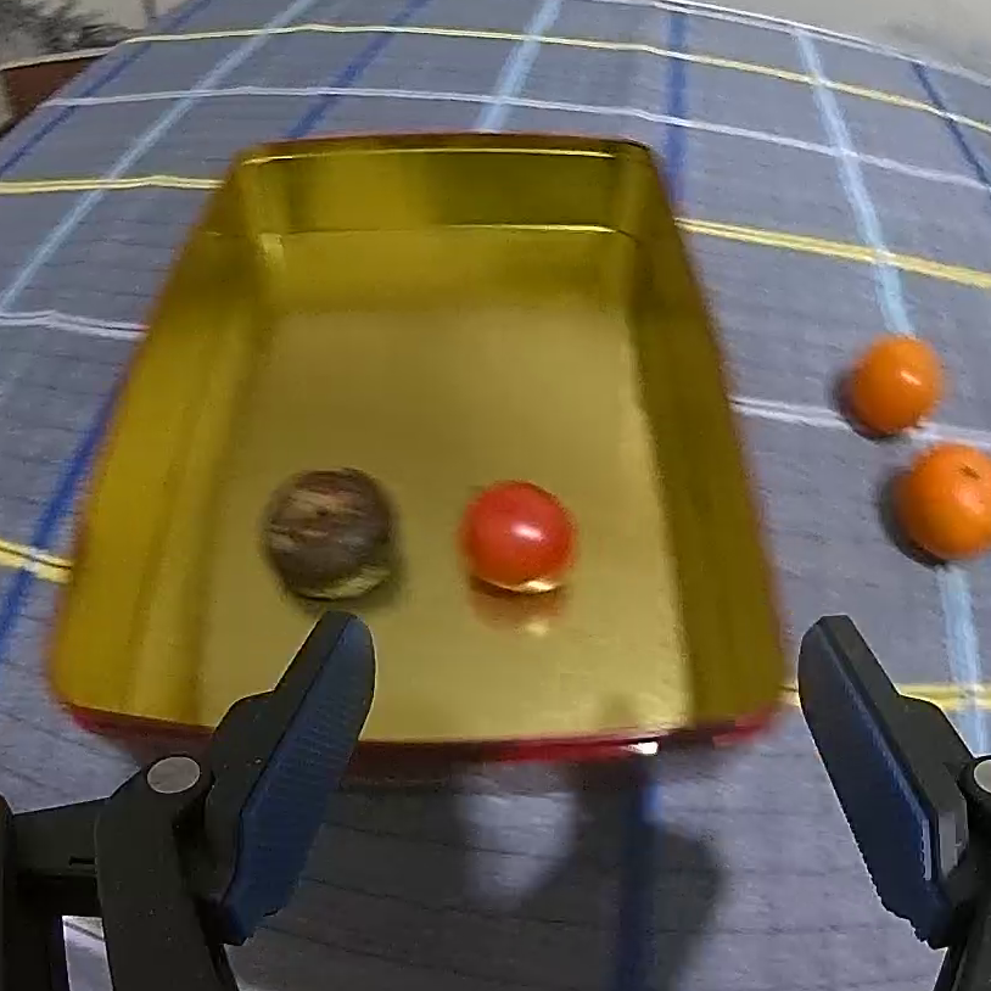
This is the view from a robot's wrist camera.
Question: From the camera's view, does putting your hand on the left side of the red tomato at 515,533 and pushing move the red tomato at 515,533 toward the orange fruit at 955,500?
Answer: yes

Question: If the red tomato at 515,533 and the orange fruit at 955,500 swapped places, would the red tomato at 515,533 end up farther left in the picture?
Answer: no

